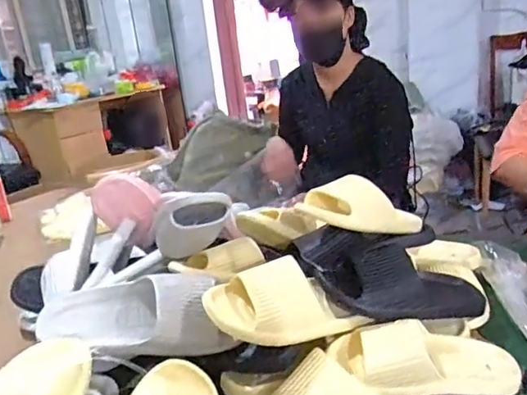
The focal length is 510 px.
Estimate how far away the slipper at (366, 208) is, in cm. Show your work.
Edge pixels: (305, 195), (422, 227)
Physical span parallel to the image plane ≈ 18.3 cm
Span in the image = √((422 - 305)² + (227 - 195)²) = 121 px
Depth = focal length · physical span / span in the image = 510 · 18.3 / 121 = 77.1 cm
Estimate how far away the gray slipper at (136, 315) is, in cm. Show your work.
Edge pixels: (36, 334), (218, 327)
Physical span parallel to the image plane ≈ 23.8 cm
Span in the image = √((218 - 36)² + (334 - 327)²) = 182 px
Depth = focal length · physical span / span in the image = 510 · 23.8 / 182 = 66.7 cm
